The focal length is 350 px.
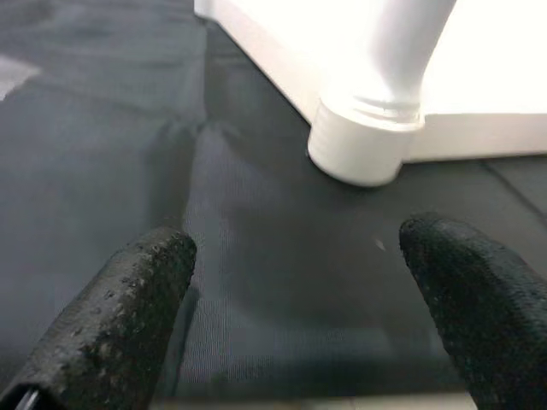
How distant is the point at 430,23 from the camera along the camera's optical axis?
0.460 ft

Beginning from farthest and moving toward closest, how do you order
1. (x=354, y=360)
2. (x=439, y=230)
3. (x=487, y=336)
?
(x=354, y=360) > (x=439, y=230) > (x=487, y=336)

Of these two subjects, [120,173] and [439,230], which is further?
[120,173]

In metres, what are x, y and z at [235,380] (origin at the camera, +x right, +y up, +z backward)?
(-0.013, -0.056, -0.108)

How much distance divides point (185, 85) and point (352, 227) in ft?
0.536

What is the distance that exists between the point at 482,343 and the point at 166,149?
6.53 inches

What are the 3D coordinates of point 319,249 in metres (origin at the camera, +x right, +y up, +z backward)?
(0.019, -0.021, -0.156)

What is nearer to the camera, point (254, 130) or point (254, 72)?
point (254, 130)

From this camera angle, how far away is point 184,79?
0.260m

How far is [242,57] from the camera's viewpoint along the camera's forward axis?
32.1 cm

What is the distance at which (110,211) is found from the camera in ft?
0.478

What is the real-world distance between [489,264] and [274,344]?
7.5 cm

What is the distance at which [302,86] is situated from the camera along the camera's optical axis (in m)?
0.235

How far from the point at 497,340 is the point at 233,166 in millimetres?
150

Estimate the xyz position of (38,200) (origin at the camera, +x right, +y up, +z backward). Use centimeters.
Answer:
(-9.9, 0.1, -14.2)

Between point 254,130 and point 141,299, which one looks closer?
point 141,299

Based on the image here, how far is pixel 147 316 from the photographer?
0.068 metres

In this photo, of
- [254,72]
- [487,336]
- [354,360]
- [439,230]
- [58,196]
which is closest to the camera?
[487,336]

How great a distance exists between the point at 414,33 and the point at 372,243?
0.094 meters

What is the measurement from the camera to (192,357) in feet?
0.361

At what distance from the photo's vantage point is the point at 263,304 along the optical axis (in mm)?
131

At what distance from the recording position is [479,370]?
6.8 centimetres

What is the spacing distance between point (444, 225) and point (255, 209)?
3.82 inches
